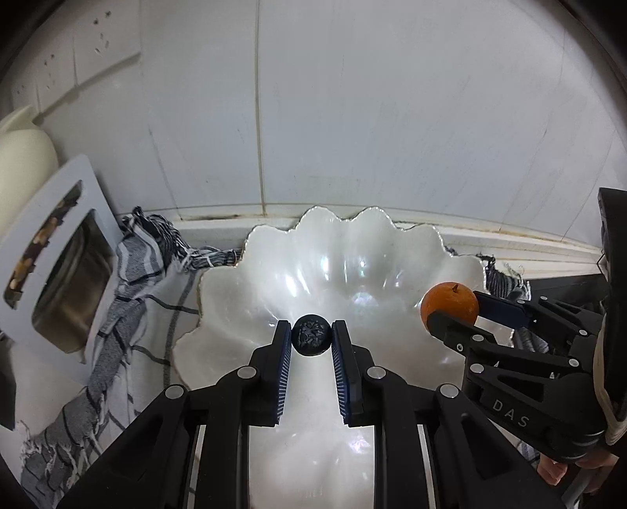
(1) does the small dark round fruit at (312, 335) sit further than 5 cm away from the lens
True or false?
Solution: True
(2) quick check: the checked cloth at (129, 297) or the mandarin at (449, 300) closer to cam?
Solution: That's the mandarin.
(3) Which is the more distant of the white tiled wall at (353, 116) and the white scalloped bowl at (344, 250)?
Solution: It would be the white scalloped bowl.
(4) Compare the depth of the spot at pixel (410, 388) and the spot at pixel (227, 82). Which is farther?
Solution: The spot at pixel (227, 82) lies farther out.
